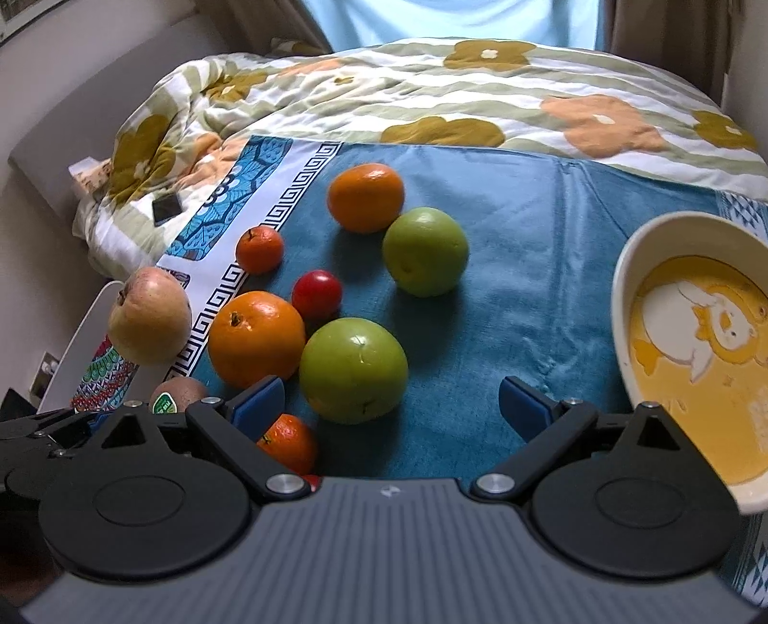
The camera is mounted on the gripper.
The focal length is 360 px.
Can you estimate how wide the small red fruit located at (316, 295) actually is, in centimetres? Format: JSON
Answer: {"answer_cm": 3.3}
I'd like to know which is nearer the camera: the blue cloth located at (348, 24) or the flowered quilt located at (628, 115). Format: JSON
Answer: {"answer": "flowered quilt"}
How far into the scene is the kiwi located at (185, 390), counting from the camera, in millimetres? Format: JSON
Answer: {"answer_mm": 186}
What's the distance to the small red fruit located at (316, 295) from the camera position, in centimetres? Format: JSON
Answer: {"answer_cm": 22.1}
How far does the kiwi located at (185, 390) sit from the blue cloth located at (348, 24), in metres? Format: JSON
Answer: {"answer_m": 1.678}
